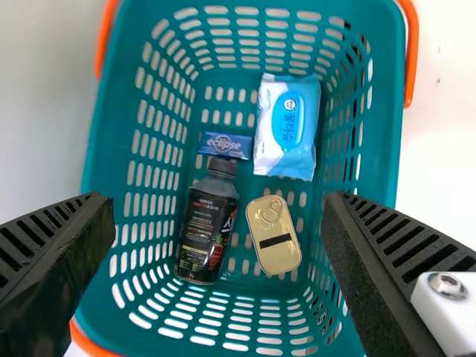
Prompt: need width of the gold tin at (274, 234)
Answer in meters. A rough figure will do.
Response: That'd be about 0.06 meters.

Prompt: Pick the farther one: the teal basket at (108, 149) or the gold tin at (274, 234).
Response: The gold tin lies farther out.

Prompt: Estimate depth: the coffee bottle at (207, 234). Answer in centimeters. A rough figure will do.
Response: About 37 centimeters from the camera.

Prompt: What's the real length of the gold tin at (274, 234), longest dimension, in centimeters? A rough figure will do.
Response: Maybe 10 centimeters.

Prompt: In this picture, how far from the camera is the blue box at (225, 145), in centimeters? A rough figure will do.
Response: Roughly 42 centimeters from the viewpoint.

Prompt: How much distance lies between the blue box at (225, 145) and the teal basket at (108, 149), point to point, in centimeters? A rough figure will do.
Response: roughly 19 centimeters

